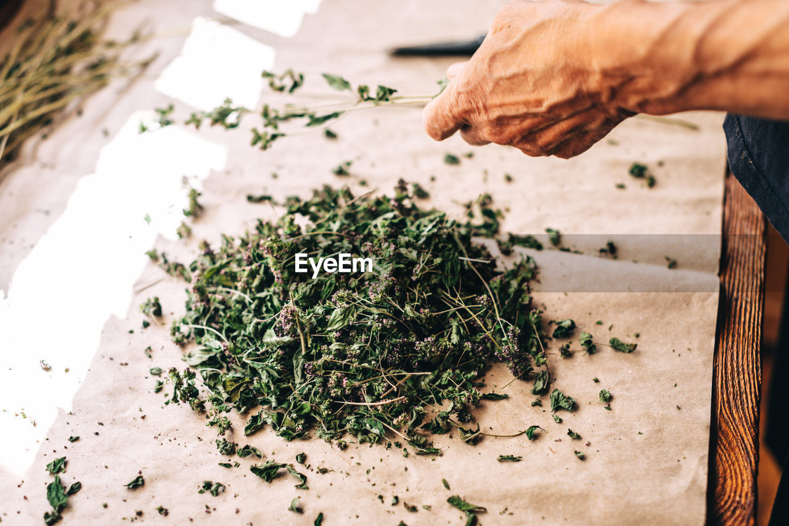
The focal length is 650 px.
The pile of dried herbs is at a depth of 17.6 inches.
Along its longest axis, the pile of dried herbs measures 10.3 inches.
